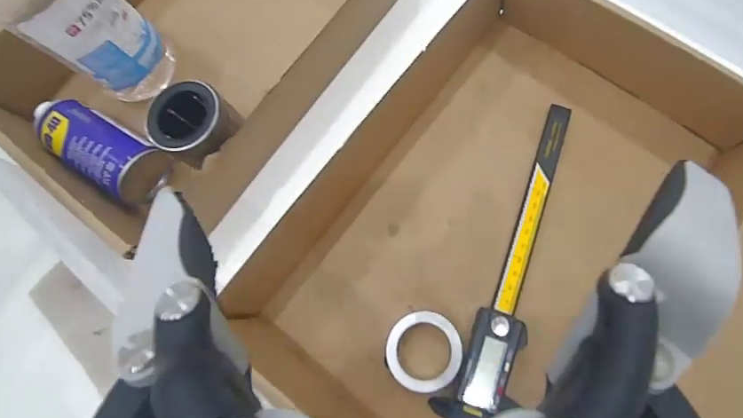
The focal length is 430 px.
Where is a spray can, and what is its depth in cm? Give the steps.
Position in the image: (86, 140)
Edges: (81, 175), (115, 122)
Size in the image = sqrt((115 - 81)^2 + (175 - 122)^2) = 63 px
True size: about 4.3 cm
Distance = focal length * true size / size in the image = 430 * 4.3 / 63 = 29.3 cm
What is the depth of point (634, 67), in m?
0.305
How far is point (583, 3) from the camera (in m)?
0.288
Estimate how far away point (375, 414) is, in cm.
27.3
